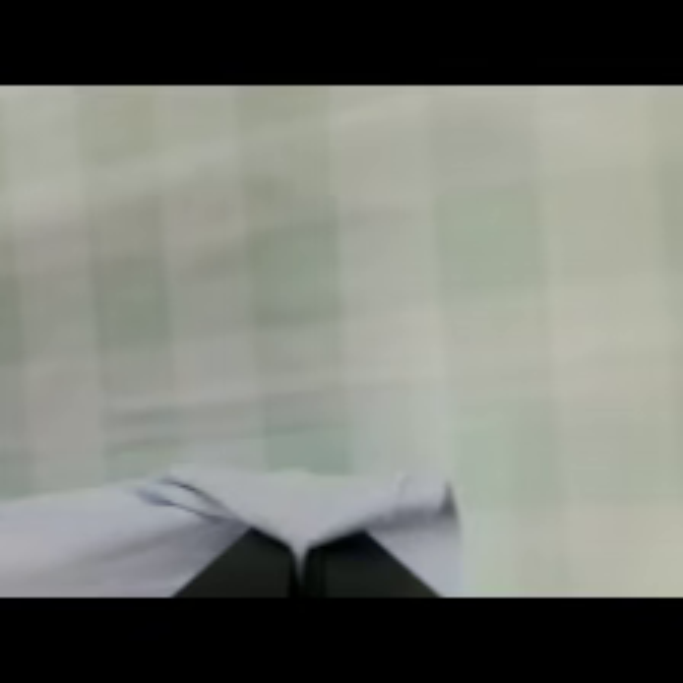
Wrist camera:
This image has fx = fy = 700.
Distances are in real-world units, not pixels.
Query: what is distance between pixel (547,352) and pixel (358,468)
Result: approx 8.7 cm
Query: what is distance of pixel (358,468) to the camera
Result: It's roughly 28.8 cm from the lens.
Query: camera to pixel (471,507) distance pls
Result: Close to 27.5 cm.
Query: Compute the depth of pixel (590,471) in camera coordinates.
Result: It's 26.2 cm away.
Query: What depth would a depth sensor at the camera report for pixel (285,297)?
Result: Looks like 29.4 cm.
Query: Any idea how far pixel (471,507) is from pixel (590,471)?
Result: Just about 4.6 cm.
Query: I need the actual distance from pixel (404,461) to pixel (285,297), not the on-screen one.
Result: Around 8.4 cm, point to point.
